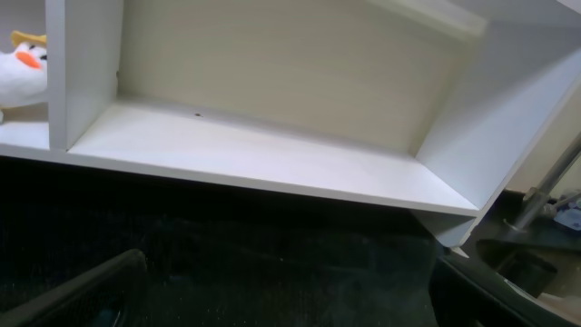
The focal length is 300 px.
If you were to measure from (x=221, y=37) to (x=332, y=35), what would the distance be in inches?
6.77

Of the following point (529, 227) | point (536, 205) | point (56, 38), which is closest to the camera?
point (56, 38)

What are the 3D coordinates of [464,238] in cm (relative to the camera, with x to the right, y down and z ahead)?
(28.2, 11.6, 47.6)

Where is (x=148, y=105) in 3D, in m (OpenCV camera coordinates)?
(-0.199, -0.086, 0.420)

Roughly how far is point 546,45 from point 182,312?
1.825 ft

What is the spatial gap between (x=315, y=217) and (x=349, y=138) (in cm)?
18.3

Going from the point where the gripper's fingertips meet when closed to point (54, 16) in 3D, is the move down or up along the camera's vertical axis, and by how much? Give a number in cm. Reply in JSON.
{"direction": "up", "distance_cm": 14.2}

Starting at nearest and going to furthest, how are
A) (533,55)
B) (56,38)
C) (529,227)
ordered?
(56,38) → (533,55) → (529,227)

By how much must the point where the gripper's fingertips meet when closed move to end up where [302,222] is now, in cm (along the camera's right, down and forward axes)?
(2.0, 5.3, 33.9)

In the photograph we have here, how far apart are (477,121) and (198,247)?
473 mm

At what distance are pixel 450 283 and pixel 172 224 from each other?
333mm

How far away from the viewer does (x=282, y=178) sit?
342 millimetres

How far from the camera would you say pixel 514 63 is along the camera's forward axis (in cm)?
44.5

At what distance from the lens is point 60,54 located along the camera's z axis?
23.1 centimetres

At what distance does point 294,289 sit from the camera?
1.060 feet

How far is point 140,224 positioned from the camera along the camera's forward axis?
342 millimetres

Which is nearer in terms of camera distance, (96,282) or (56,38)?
(96,282)

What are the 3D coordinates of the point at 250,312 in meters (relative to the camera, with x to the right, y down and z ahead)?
(-0.037, 0.139, 0.282)

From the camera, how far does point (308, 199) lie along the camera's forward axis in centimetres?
49.7

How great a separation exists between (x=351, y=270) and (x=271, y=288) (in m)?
0.115

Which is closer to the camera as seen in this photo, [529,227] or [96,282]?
[96,282]

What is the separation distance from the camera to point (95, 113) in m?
0.330

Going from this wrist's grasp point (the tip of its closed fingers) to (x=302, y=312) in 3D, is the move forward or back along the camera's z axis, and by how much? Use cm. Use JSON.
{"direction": "forward", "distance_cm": 19.9}

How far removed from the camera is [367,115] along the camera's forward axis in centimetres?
55.0

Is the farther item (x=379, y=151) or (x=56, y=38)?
(x=379, y=151)

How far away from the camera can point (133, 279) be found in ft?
0.293

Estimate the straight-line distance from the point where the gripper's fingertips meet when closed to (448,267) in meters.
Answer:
0.049
